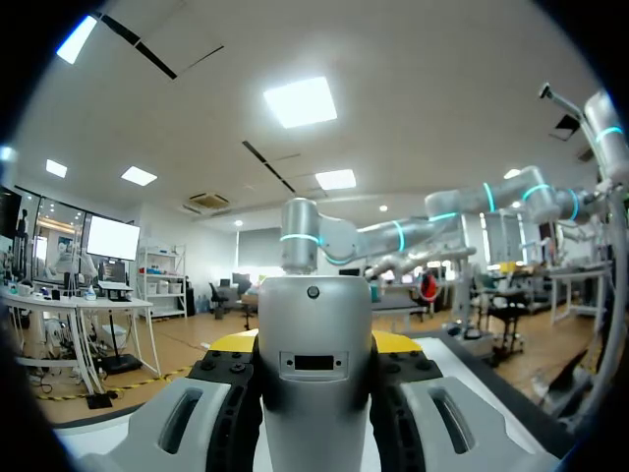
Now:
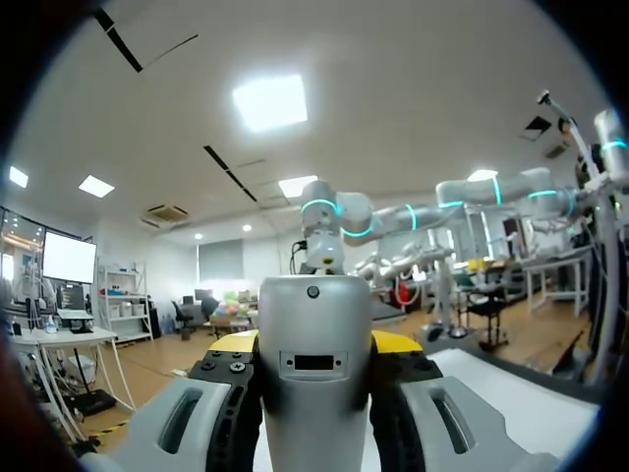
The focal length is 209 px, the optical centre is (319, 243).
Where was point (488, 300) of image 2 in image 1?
[509, 305]
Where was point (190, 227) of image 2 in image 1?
[230, 214]
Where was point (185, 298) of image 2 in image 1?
[222, 281]
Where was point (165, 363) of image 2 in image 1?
[196, 337]
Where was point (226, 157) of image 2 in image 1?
[263, 152]
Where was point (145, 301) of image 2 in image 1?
[183, 281]
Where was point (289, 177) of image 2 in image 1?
[325, 170]
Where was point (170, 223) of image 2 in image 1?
[211, 210]
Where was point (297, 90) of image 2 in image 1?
[324, 91]
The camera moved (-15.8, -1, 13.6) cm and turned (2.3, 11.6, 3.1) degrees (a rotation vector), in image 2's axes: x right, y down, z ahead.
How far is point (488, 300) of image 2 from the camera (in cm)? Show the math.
Same point in image 1: (509, 305)
Lens distortion: too large to triangulate
Estimated depth ~ 187.4 cm
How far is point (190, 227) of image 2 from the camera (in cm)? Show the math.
Same point in image 1: (230, 214)
Lens distortion: too large to triangulate
Estimated depth ~ 404.5 cm
